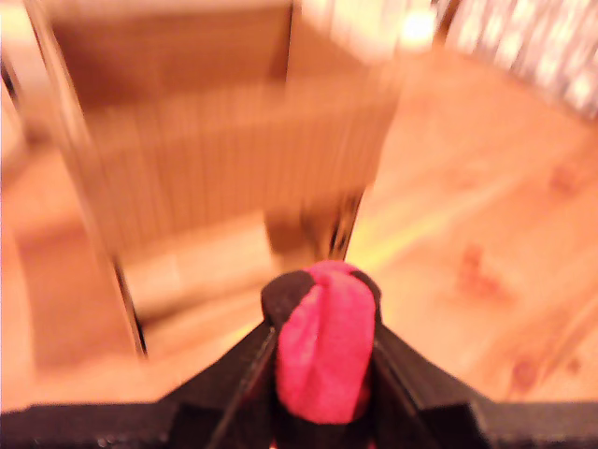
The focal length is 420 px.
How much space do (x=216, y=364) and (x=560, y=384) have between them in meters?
0.348

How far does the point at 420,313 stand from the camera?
14.96 inches

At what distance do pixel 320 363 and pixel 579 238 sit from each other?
19.17 inches

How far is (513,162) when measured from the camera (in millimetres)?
580

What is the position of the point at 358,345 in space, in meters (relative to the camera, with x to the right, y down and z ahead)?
(0.013, 0.027, 0.096)

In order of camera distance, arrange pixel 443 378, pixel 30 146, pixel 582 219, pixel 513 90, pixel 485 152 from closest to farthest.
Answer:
pixel 443 378, pixel 30 146, pixel 582 219, pixel 485 152, pixel 513 90

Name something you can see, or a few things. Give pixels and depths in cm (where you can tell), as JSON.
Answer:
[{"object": "tower", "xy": [215, 141]}, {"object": "footbag", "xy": [322, 343], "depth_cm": 9.6}]

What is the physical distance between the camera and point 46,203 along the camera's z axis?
0.417 metres

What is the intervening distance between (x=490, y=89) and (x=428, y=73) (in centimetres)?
10.7

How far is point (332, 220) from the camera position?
258mm

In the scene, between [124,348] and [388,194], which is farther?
[388,194]

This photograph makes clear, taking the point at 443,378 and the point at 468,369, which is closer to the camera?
the point at 443,378

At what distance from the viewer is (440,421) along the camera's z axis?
6.3 centimetres

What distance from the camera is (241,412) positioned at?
3.15 inches

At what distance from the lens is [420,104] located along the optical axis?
684 mm

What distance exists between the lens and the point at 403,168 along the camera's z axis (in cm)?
54.6

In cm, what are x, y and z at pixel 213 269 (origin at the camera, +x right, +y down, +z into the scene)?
(-4.9, 2.3, 23.6)

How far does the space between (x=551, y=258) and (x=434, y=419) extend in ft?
1.481
